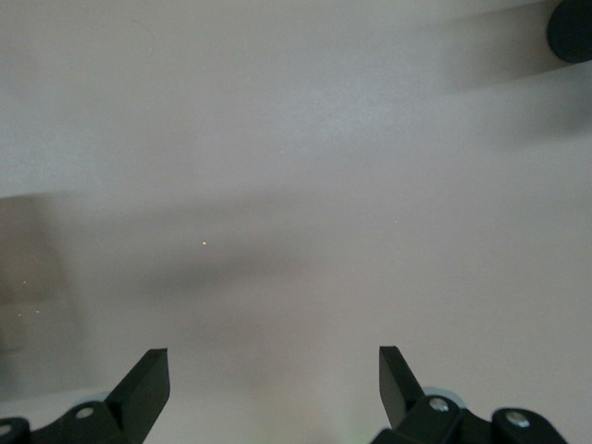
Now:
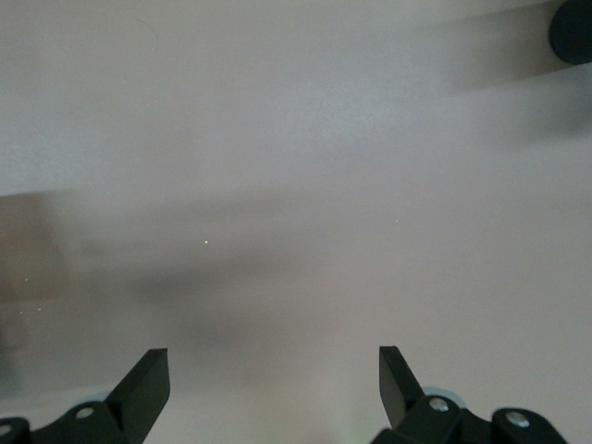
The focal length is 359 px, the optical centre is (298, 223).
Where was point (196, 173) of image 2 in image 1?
[194, 174]
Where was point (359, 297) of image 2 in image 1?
[358, 297]
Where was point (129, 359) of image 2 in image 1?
[128, 360]
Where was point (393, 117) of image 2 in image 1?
[391, 116]
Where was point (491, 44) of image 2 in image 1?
[489, 43]
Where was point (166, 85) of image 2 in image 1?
[164, 86]
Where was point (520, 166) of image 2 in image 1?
[518, 165]
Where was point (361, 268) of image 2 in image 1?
[359, 268]
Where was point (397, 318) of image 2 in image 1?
[396, 318]
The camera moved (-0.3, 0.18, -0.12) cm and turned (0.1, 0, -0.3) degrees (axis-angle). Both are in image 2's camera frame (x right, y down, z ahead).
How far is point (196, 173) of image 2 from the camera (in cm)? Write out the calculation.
Match in image 1: (194, 174)
Lens distortion: small
Without the rotation = (194, 174) rotated by (-0.1, 0, 0.3) degrees = (194, 174)
Shift in x = 194 - 196 = -2 px, too small to triangulate
Estimated depth ≈ 55.9 cm
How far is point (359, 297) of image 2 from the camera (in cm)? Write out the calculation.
Match in image 1: (358, 297)
Lens distortion: small
Without the rotation = (358, 297) rotated by (-0.1, 0, 0.3) degrees = (358, 298)
Shift in x = 358 - 359 = -1 px, too small to triangulate
Estimated depth ≈ 60.2 cm
